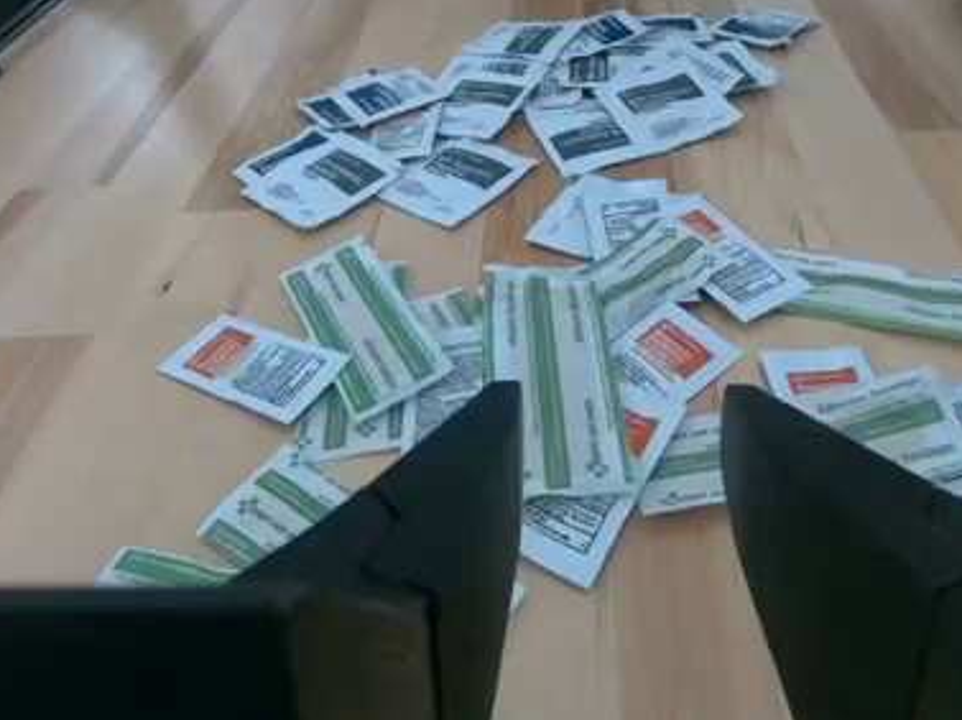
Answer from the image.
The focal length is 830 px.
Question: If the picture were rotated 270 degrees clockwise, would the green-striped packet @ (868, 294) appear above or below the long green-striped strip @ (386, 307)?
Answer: above

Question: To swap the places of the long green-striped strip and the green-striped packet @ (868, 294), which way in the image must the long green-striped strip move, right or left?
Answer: right

